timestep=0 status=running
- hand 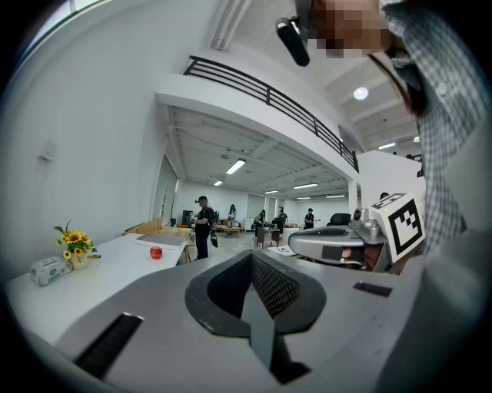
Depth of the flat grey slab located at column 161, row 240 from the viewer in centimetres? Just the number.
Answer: 83
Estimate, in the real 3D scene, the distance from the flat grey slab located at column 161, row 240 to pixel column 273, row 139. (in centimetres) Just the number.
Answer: 232
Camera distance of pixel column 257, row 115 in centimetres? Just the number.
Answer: 150
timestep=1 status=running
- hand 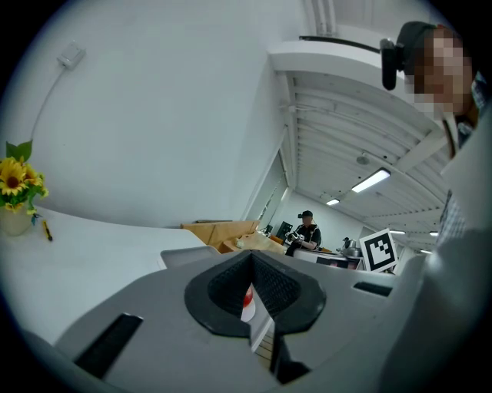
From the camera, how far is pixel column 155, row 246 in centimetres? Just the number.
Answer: 36
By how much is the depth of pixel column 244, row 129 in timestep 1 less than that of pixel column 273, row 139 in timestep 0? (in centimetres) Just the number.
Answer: 115
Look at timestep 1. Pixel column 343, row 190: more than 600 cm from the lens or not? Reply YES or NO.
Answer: NO
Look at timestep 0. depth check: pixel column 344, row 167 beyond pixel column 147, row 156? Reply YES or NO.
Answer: YES
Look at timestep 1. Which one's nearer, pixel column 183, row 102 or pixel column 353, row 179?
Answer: pixel column 183, row 102
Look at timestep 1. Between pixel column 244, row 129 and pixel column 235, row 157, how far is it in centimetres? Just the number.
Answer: 27
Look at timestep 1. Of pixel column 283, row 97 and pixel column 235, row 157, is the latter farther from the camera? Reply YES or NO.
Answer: NO
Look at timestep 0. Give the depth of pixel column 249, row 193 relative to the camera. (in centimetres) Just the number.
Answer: 568
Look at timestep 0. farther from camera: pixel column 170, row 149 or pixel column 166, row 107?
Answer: pixel column 170, row 149
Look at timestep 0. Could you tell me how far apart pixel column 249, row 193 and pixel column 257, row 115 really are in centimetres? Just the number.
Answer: 432
